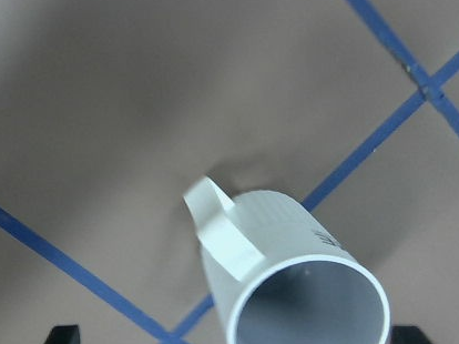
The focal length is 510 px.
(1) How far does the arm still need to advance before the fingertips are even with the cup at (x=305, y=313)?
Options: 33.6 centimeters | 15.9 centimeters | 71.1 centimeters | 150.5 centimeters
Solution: 15.9 centimeters
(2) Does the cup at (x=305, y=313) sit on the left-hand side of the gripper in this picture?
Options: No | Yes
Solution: No
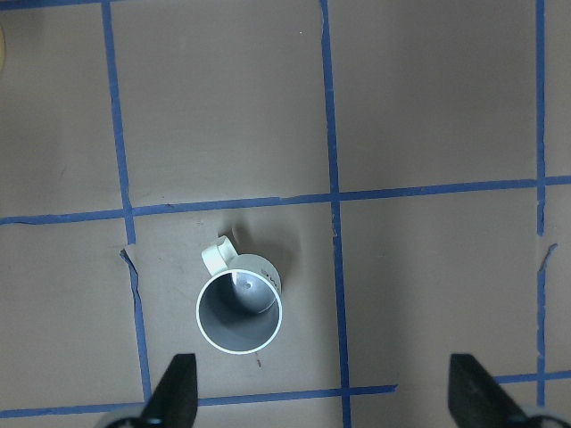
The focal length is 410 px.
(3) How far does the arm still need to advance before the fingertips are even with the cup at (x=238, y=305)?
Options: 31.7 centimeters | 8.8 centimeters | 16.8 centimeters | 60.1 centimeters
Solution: 31.7 centimeters
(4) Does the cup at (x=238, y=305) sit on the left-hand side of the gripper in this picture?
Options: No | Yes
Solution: Yes
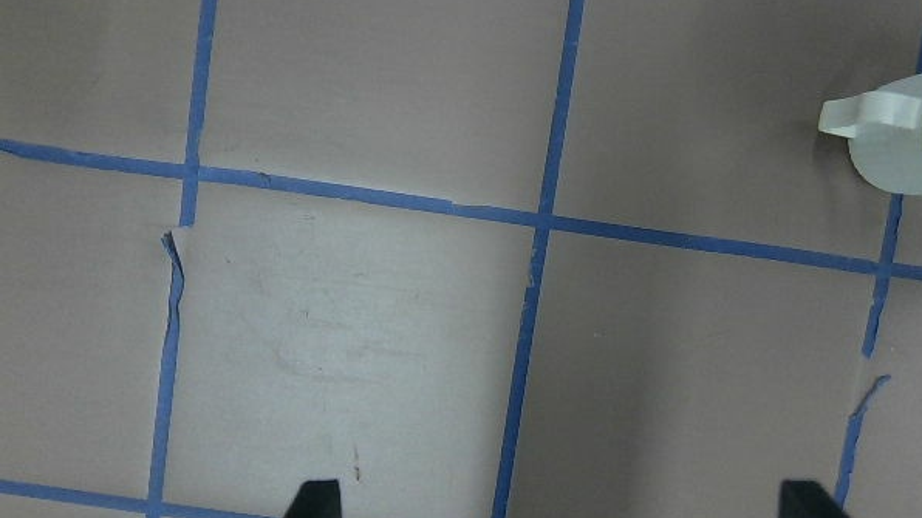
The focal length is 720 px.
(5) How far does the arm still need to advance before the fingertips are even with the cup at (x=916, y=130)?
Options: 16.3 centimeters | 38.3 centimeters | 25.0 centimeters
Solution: 25.0 centimeters
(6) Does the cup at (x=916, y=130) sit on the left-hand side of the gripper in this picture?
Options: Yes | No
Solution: No
